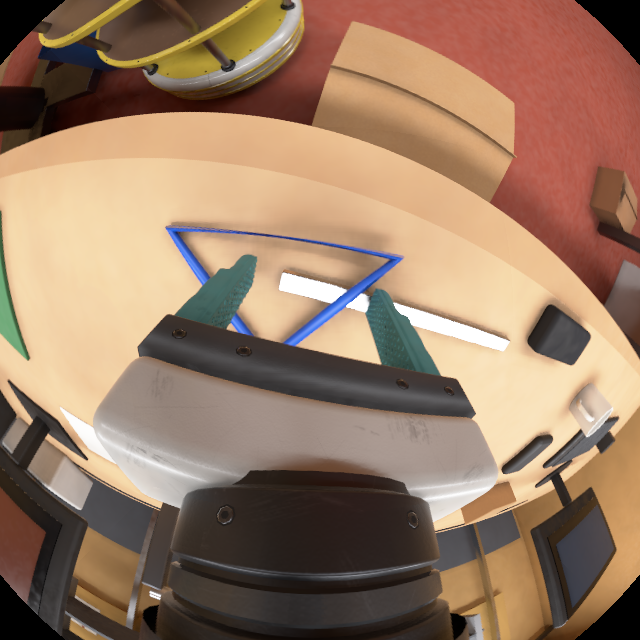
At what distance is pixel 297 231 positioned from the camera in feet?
0.577

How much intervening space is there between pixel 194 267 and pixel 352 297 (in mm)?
129

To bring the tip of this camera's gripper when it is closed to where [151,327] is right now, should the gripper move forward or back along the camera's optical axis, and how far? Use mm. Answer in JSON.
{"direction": "forward", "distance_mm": 35}

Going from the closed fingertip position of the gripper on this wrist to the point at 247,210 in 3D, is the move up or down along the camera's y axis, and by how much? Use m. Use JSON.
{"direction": "up", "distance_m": 0.056}

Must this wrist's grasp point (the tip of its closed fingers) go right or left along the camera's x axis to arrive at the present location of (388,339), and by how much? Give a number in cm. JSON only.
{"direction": "right", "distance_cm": 4.5}

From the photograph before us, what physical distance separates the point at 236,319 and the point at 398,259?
0.460 feet

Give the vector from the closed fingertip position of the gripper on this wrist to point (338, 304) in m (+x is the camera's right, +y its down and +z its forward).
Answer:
(0.019, 0.014, 0.004)

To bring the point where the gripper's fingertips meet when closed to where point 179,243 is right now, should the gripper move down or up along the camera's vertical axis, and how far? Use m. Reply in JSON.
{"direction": "up", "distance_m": 0.035}

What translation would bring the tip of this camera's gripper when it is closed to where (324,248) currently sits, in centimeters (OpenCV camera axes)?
(0.8, -2.9, -0.1)

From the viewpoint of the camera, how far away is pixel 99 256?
6.93 inches

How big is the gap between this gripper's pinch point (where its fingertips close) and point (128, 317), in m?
0.208

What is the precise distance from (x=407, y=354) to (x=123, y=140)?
0.274 metres

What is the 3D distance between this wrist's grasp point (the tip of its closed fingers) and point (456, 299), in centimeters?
13.3

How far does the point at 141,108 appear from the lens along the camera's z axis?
1.855 feet

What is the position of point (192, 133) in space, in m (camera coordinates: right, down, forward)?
(-0.097, -0.142, 0.131)

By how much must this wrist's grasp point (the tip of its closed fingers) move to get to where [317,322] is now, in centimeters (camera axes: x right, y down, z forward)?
(0.3, 2.8, 1.4)

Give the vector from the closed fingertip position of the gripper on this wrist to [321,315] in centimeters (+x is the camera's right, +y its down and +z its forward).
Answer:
(0.6, 2.2, 1.1)

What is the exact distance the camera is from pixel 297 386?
0.063 meters

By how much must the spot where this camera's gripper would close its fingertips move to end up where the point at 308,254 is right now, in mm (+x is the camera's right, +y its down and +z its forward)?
(-4, -25, 1)

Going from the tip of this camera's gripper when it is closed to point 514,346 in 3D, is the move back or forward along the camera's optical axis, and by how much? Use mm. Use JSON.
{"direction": "forward", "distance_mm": 51}
